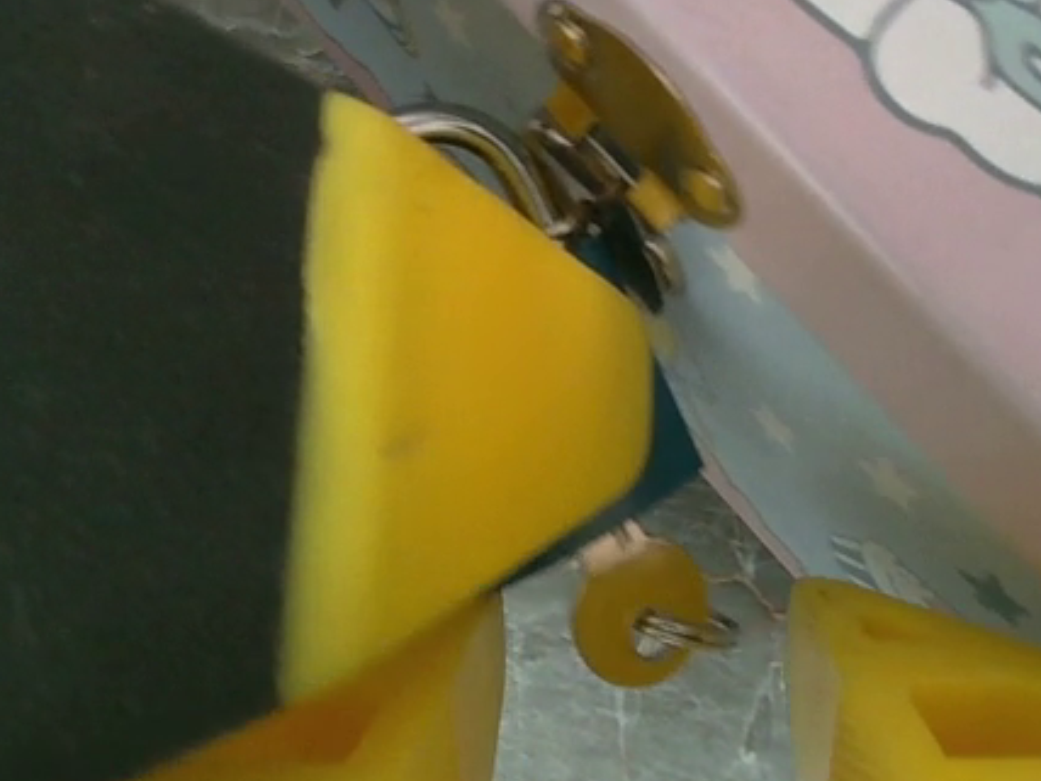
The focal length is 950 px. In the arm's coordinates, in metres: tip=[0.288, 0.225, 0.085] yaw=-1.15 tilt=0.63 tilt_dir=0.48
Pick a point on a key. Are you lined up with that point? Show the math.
Key: pixel (636, 619)
Going straight down, the gripper lands at: (649, 617)
Error right in the picture: about -0.001 m
Error up in the picture: about -0.001 m
Picture right, in the arm's axes = (cos(yaw), sin(yaw)) = (cos(-1.15), sin(-1.15)) = (0.408, -0.913)
Picture up, in the arm's axes = (-sin(yaw), cos(yaw)) = (0.913, 0.408)
Move = error right * picture right + error up * picture up = -0.001 * (0.408, -0.913) + (-0.001) * (0.913, 0.408) = (-0.001, 0.001) m
Target = tip + move = (0.288, 0.225) + (-0.001, 0.001) = (0.287, 0.226) m
Length of the move = sqrt((-0.001)^2 + 0.001^2) = 0.001 m
Lined up (within 0.02 m)? 0.001 < 0.02, so yes
